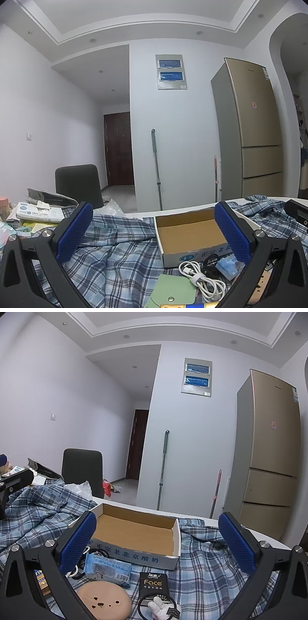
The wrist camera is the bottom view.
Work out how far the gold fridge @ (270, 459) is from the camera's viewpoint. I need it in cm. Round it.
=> 82
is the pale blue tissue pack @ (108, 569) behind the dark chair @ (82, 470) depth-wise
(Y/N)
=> N.
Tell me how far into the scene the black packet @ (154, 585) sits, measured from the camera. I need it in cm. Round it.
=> 17
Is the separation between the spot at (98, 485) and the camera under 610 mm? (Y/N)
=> N.
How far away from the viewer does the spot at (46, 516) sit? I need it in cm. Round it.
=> 31
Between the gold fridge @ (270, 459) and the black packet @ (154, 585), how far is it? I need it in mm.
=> 1103
